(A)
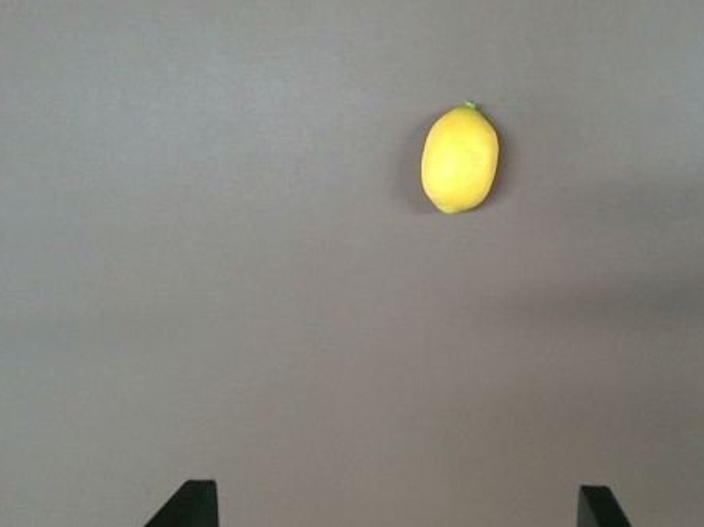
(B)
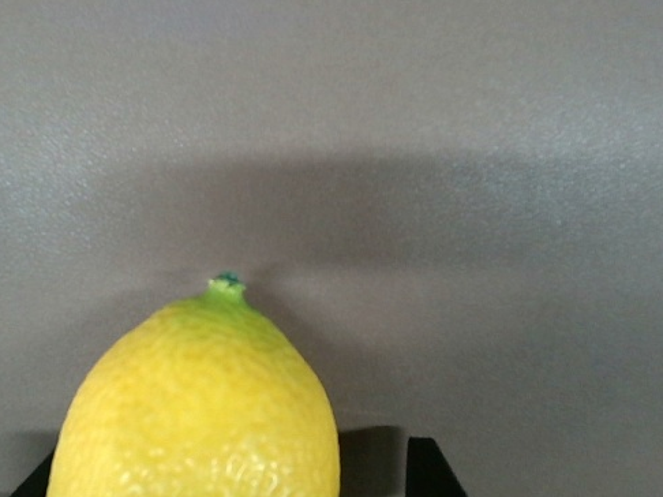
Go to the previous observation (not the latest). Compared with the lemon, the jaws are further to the left in the image.
